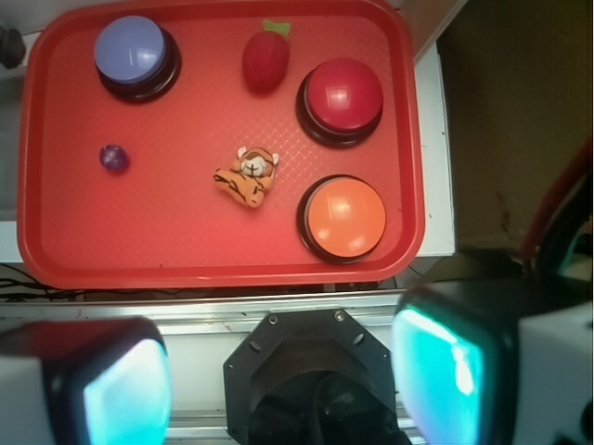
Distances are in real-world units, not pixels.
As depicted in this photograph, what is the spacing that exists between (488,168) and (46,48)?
480 millimetres

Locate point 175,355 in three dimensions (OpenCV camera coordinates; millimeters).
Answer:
(-102, 124, 289)

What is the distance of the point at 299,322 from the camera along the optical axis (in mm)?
274

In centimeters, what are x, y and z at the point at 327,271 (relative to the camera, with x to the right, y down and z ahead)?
(4.3, 4.2, 29.3)

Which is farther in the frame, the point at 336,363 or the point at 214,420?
the point at 214,420

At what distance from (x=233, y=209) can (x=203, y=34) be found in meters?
0.189

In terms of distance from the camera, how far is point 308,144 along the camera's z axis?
309 millimetres

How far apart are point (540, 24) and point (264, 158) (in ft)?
0.859

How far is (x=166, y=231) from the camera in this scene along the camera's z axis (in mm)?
300

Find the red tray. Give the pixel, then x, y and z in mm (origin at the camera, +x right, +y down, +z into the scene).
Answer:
(185,250), at (-95, 23, 299)

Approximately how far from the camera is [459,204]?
0.308 meters

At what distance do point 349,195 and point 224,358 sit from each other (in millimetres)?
194

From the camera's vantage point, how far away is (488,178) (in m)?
0.291

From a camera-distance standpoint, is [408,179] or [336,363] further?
[408,179]

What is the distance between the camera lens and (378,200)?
0.278 m

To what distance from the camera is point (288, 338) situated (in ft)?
0.877

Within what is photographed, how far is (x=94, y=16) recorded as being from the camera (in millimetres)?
301
